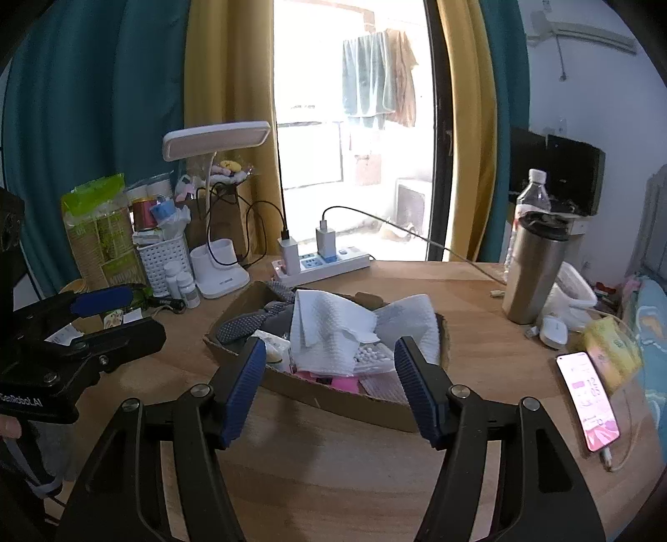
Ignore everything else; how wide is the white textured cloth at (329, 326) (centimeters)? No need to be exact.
It's about 10 cm across.
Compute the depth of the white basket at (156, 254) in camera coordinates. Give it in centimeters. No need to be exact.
Approximately 40 cm.
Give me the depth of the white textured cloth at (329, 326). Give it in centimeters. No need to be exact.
The camera is 26 cm from the white textured cloth at (329, 326).
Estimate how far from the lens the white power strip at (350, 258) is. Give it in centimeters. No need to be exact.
About 50 cm.
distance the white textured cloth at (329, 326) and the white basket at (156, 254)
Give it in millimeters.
~368 mm
